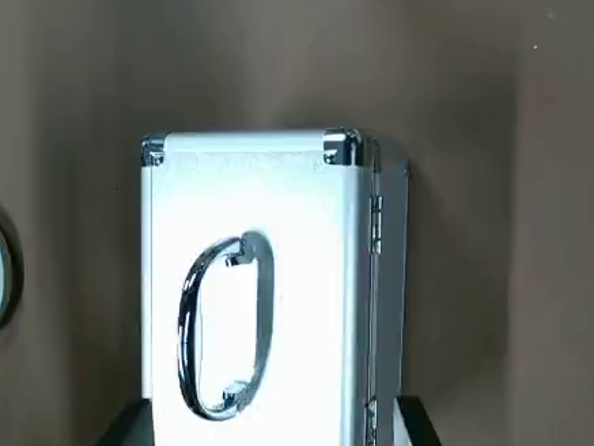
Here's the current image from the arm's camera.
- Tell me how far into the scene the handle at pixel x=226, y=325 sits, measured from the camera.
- The handle at pixel x=226, y=325 lies at roughly 335 mm from the camera.
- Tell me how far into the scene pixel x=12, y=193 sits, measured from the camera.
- Pixel x=12, y=193 lies at roughly 618 mm from the camera.
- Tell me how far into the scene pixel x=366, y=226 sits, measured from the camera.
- Pixel x=366, y=226 lies at roughly 317 mm from the camera.
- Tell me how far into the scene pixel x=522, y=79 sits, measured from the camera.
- Pixel x=522, y=79 lies at roughly 408 mm from the camera.
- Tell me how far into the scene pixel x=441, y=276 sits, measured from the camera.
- Pixel x=441, y=276 lies at roughly 437 mm from the camera.
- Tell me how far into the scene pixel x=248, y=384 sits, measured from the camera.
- Pixel x=248, y=384 lies at roughly 333 mm from the camera.
